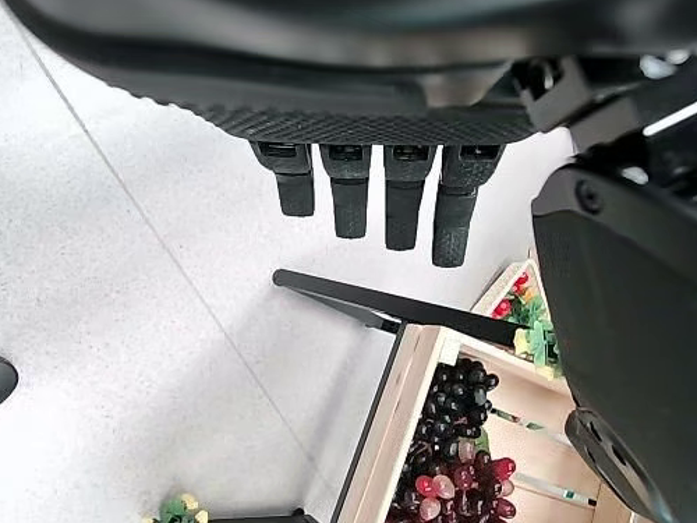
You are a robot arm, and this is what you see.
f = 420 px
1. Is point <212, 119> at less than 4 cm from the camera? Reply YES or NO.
NO
